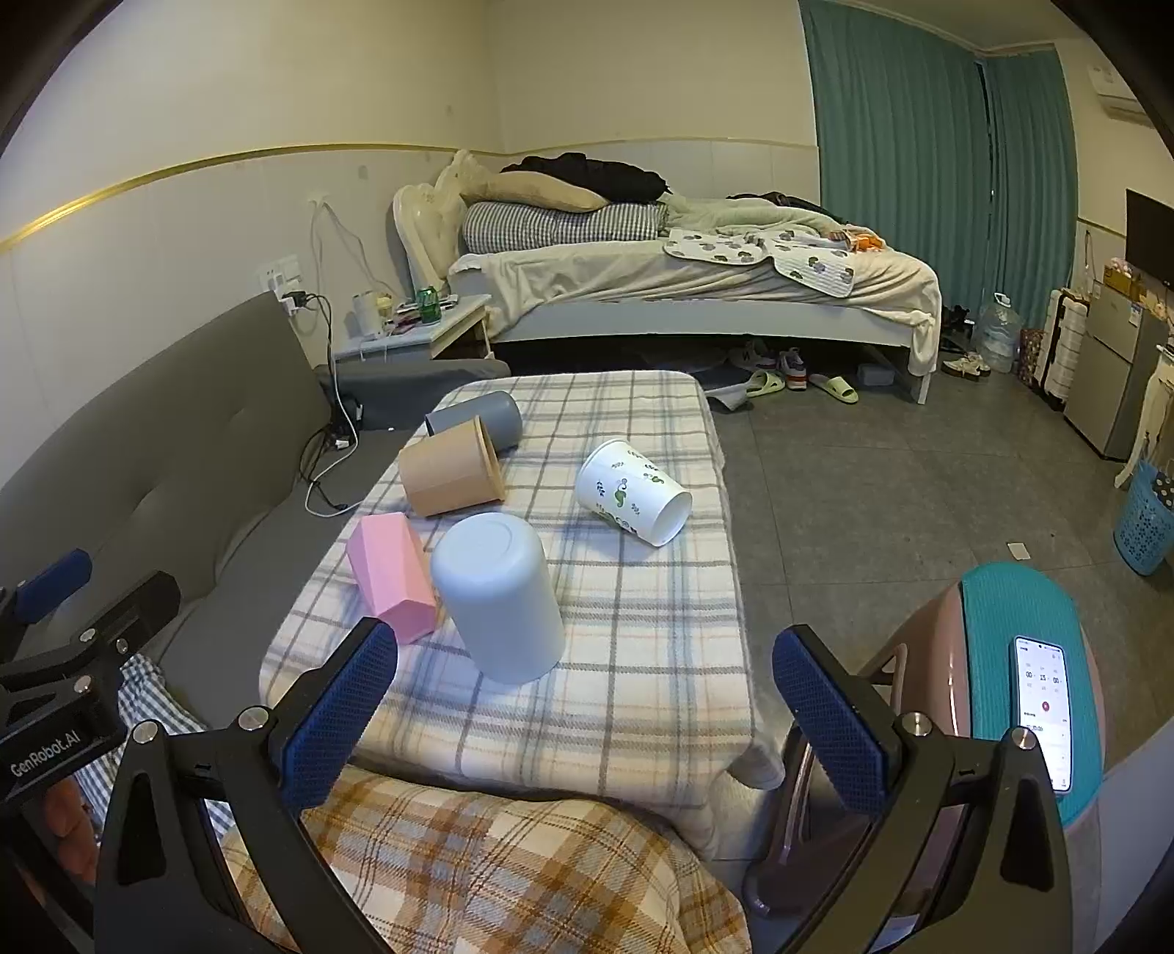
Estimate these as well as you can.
Q1. If the camera's far clipping plane were pulled steadily inward, which of the pink faceted cup at [389, 577] or the grey cup at [499, 418] would get clipped first? Format: JSON
A1. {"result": "the grey cup"}

Q2. Were both items moved onto the same ray from the camera without changing their distances, which would be the occluder, the pale blue cup at [500, 602] or the tan cup at [450, 475]? Format: JSON
A2. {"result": "the pale blue cup"}

Q3. To blur out the pink faceted cup at [389, 577] for privacy, which half of the image should I blur, right or left? Format: JSON
A3. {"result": "left"}

Q4. Suppose the image is rotated so its right edge becomes the top edge. Would the white leaf-print cup at [633, 501] be above or below the tan cup at [450, 475]? Format: JSON
A4. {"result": "above"}

Q5. With the camera held level facing north, which way from centre lies the pink faceted cup at [389, 577], east or west? Format: JSON
A5. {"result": "west"}

